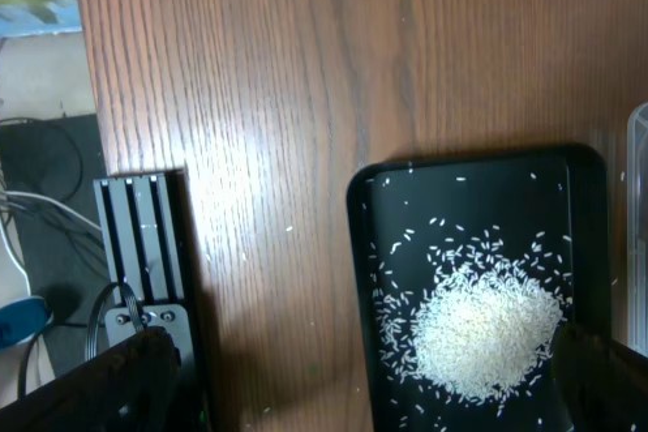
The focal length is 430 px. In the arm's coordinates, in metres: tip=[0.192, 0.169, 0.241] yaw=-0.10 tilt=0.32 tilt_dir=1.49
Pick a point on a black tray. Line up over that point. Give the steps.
Black tray: pixel (370, 197)
Going straight down, the gripper lands at: (361, 197)
Offset right in the image ~ 0.007 m
Offset up in the image ~ 0.000 m
Image right, in the arm's axes = (cos(yaw), sin(yaw)) = (cos(-0.10), sin(-0.10)) = (0.995, -0.100)
Image up, in the arm's axes = (-sin(yaw), cos(yaw)) = (0.100, 0.995)
Move = offset right * image right + offset up * image up = 0.007 * (0.995, -0.100) + 0.000 * (0.100, 0.995) = (0.007, -0.001) m
Goal = tip + move = (0.192, 0.169) + (0.007, -0.001) = (0.199, 0.168) m
Distance to move = sqrt(0.007**2 + (-0.001)**2) = 0.007 m
Lined up before the move (within 0.02 m)? 0.007 < 0.02, so yes
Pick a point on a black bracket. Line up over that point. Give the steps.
Black bracket: pixel (142, 262)
Going straight down, the gripper lands at: (361, 197)
Offset right in the image ~ -0.177 m
Offset up in the image ~ -0.054 m
Image right, in the arm's axes = (cos(yaw), sin(yaw)) = (cos(-0.10), sin(-0.10)) = (0.995, -0.100)
Image up, in the arm's axes = (-sin(yaw), cos(yaw)) = (0.100, 0.995)
Move = offset right * image right + offset up * image up = -0.177 * (0.995, -0.100) + (-0.054) * (0.100, 0.995) = (-0.182, -0.036) m
Goal = tip + move = (0.192, 0.169) + (-0.182, -0.036) = (0.010, 0.133) m
Distance to move = sqrt((-0.182)**2 + (-0.036)**2) = 0.186 m
Lined up before the move (within 0.02 m)? 0.186 >= 0.02, so no
